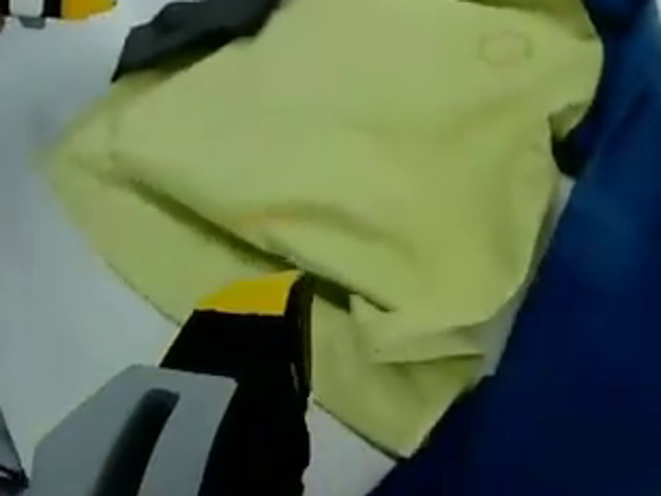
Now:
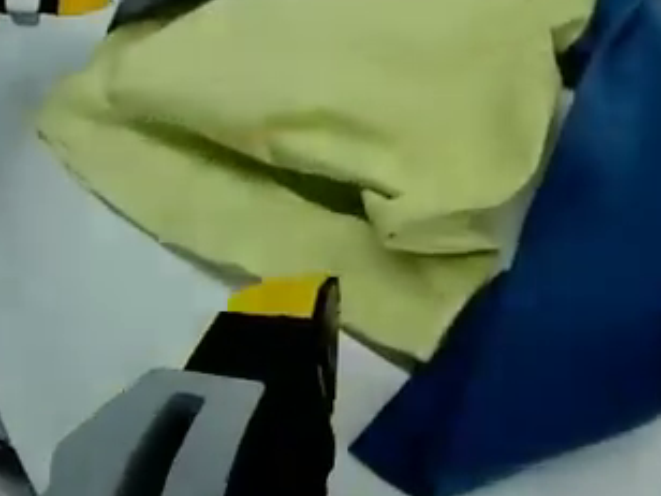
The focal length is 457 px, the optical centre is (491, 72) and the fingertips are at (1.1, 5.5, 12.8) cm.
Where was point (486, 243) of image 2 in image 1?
[471, 349]
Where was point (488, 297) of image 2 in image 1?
[472, 398]
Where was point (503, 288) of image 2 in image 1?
[489, 386]
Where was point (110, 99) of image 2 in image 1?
[113, 159]
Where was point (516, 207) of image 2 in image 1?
[503, 314]
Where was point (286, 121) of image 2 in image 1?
[280, 208]
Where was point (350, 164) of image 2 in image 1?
[343, 265]
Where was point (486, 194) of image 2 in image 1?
[473, 308]
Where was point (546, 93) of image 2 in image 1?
[540, 194]
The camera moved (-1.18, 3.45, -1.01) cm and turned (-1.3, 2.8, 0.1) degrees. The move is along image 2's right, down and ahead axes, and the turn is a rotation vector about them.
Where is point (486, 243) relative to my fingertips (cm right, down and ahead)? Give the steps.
Same point in image 1: (471, 349)
Lens distortion: too large to triangulate
Estimated depth: about 14.9 cm
Right of the camera: about -0.2 cm
Down from the camera: about 5.9 cm
From the fingertips = (right, down, depth) - fingertips = (-0.2, 5.9, 14.9) - (1.1, 5.5, 12.8) = (-1.3, 0.4, 2.1) cm
If I closed now, would that point be between the fingertips? no
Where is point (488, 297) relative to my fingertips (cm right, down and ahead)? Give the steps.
Same point in image 1: (472, 398)
Lens distortion: too large to triangulate
Estimated depth: about 13.5 cm
Right of the camera: about -0.1 cm
Down from the camera: about 7.3 cm
From the fingertips = (right, down, depth) - fingertips = (-0.1, 7.3, 13.5) - (1.1, 5.5, 12.8) = (-1.2, 1.8, 0.7) cm
If I closed now, would that point be between the fingertips? maybe
